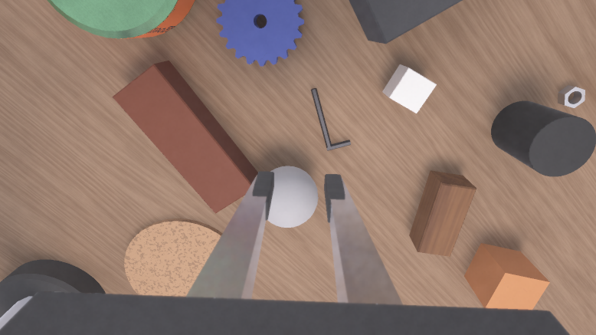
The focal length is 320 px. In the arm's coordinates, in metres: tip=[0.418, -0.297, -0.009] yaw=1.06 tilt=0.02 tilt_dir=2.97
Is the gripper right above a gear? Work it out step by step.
Gear: at (247, 12)
Spot straight below the gripper: (301, 131)
Offset right in the picture ≈ -0.035 m
Offset up in the picture ≈ 0.078 m
Picture right, in the arm's axes = (cos(yaw), sin(yaw)) = (cos(1.06), sin(1.06)) = (0.489, 0.872)
Picture up, in the arm's axes = (-sin(yaw), cos(yaw)) = (-0.872, 0.489)
Move = offset right * picture right + offset up * picture up = -0.035 * (0.489, 0.872) + 0.078 * (-0.872, 0.489) = (-0.085, 0.008) m
Goal = tip + move = (0.418, -0.297) + (-0.085, 0.008) = (0.333, -0.289) m
Distance to move = sqrt((-0.085)^2 + 0.008^2) = 0.085 m
Lined up (within 0.02 m)? 0.085 >= 0.02, so no
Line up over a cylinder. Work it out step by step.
Cylinder: at (544, 137)
Spot straight below the gripper: (301, 131)
Offset right in the picture ≈ 0.141 m
Offset up in the picture ≈ 0.017 m
Picture right, in the arm's axes = (cos(yaw), sin(yaw)) = (cos(1.06), sin(1.06)) = (0.489, 0.872)
Picture up, in the arm's axes = (-sin(yaw), cos(yaw)) = (-0.872, 0.489)
Move = offset right * picture right + offset up * picture up = 0.141 * (0.489, 0.872) + 0.017 * (-0.872, 0.489) = (0.054, 0.131) m
Goal = tip + move = (0.418, -0.297) + (0.054, 0.131) = (0.472, -0.166) m
Distance to move = sqrt(0.054^2 + 0.131^2) = 0.142 m
Lined up to begin with (within 0.02 m)? 0.142 >= 0.02, so no
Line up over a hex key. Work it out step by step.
Hex key: at (324, 126)
Spot straight below the gripper: (301, 131)
Offset right in the picture ≈ 0.016 m
Offset up in the picture ≈ 0.007 m
Picture right, in the arm's axes = (cos(yaw), sin(yaw)) = (cos(1.06), sin(1.06)) = (0.489, 0.872)
Picture up, in the arm's axes = (-sin(yaw), cos(yaw)) = (-0.872, 0.489)
Move = offset right * picture right + offset up * picture up = 0.016 * (0.489, 0.872) + 0.007 * (-0.872, 0.489) = (0.002, 0.017) m
Goal = tip + move = (0.418, -0.297) + (0.002, 0.017) = (0.420, -0.280) m
Distance to move = sqrt(0.002^2 + 0.017^2) = 0.017 m
Lined up to begin with (within 0.02 m)? 0.017 < 0.02, so yes
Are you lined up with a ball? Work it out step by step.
Ball: at (292, 197)
Spot straight below the gripper: (301, 131)
Offset right in the picture ≈ -0.004 m
Offset up in the picture ≈ -0.032 m
Picture right, in the arm's axes = (cos(yaw), sin(yaw)) = (cos(1.06), sin(1.06)) = (0.489, 0.872)
Picture up, in the arm's axes = (-sin(yaw), cos(yaw)) = (-0.872, 0.489)
Move = offset right * picture right + offset up * picture up = -0.004 * (0.489, 0.872) + (-0.032) * (-0.872, 0.489) = (0.026, -0.019) m
Goal = tip + move = (0.418, -0.297) + (0.026, -0.019) = (0.444, -0.316) m
Distance to move = sqrt(0.026^2 + (-0.019)^2) = 0.032 m
Lined up (within 0.02 m)? 0.032 >= 0.02, so no
